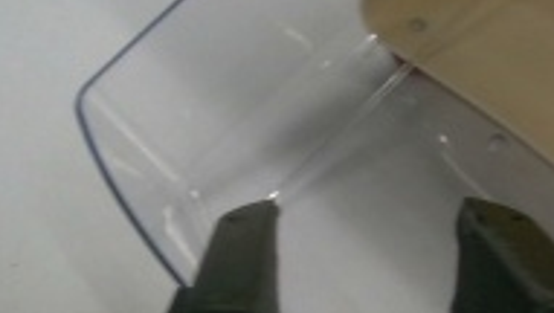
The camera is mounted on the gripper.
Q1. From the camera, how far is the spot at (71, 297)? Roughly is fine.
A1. Around 18 cm.

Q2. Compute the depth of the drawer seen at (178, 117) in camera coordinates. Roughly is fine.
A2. Around 21 cm.

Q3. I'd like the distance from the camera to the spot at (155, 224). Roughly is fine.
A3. Around 19 cm.

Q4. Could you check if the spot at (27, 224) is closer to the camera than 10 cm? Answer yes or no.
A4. No.

